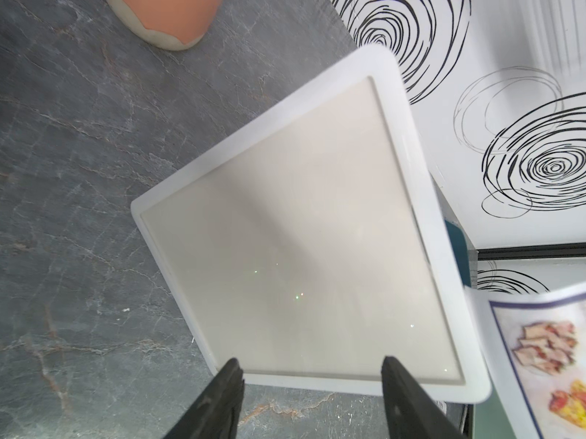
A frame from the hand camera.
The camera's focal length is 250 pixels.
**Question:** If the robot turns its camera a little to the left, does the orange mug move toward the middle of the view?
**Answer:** yes

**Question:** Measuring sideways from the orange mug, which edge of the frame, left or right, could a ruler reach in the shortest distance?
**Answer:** left

